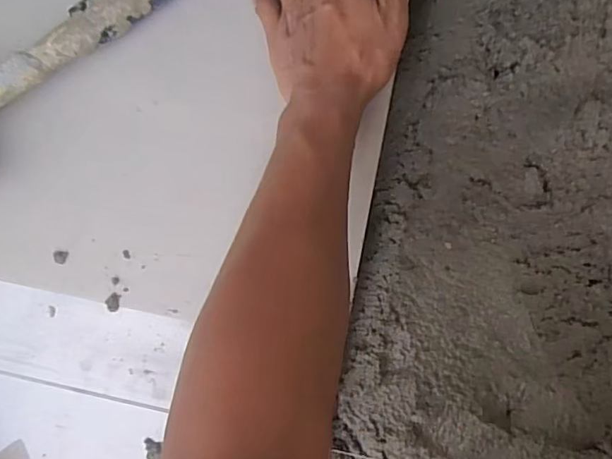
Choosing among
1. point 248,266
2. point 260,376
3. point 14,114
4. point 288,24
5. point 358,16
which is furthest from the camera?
point 14,114

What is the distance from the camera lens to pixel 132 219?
410mm

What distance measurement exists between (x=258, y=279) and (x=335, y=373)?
59 mm

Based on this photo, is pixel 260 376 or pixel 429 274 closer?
pixel 260 376

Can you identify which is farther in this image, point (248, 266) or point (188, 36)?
point (188, 36)

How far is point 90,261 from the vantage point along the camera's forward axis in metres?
0.411

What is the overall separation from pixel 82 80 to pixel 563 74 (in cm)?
33.8

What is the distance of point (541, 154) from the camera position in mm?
368

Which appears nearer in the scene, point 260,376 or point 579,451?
point 260,376

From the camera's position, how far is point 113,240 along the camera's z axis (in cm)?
41.1

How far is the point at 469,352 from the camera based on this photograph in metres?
0.373

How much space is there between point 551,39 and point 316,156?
197 mm

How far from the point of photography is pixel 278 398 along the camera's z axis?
0.226 metres

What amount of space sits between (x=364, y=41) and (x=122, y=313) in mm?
261

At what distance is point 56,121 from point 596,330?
1.357 feet

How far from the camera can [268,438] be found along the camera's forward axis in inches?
8.42

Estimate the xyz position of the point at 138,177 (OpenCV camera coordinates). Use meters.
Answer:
(-0.126, -0.038, 0.409)

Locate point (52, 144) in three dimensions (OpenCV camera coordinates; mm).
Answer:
(-190, -63, 409)

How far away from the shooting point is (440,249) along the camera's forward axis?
376mm

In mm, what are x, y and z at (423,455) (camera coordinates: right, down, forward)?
(86, 166, 381)

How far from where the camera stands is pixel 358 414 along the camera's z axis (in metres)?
0.385

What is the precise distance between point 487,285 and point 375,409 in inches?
4.68

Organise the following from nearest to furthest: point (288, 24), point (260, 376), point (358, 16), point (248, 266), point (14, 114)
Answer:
point (260, 376) < point (248, 266) < point (358, 16) < point (288, 24) < point (14, 114)
